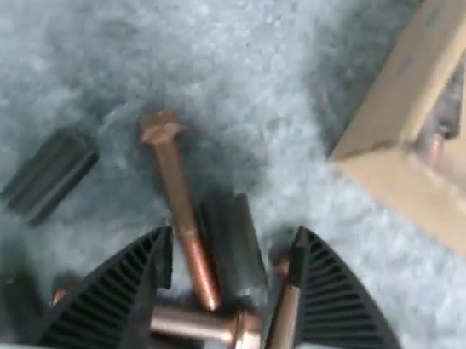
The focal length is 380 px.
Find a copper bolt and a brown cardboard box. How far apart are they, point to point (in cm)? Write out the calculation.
Copper bolt: at (160, 128), depth ≈ 14.6 cm
Brown cardboard box: at (374, 152), depth ≈ 12.6 cm
Difference across the image ≈ 7.3 cm
Depth difference = 14.6 - 12.6 = 2.0 cm
Distance = √(difference across the image² + depth difference²) = √(7.3² + 2.0²) = 7.6 cm
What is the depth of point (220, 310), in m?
0.15
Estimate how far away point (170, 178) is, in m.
0.15
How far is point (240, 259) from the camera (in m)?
0.14
